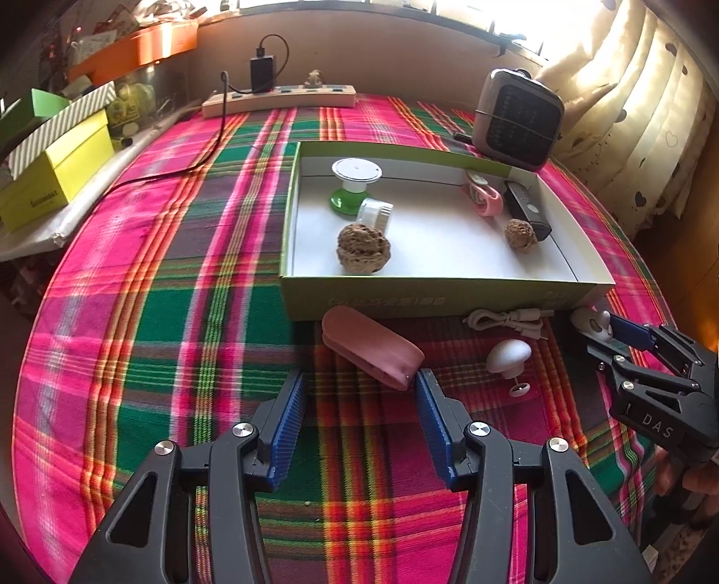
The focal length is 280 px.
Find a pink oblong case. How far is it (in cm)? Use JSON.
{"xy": [385, 356], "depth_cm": 11.5}
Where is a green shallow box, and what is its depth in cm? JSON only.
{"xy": [453, 262], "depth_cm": 17.8}
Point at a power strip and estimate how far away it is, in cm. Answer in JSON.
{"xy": [286, 96], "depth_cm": 32.9}
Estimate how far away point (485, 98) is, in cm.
24.4
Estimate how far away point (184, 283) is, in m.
0.149
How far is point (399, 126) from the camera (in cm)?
32.5
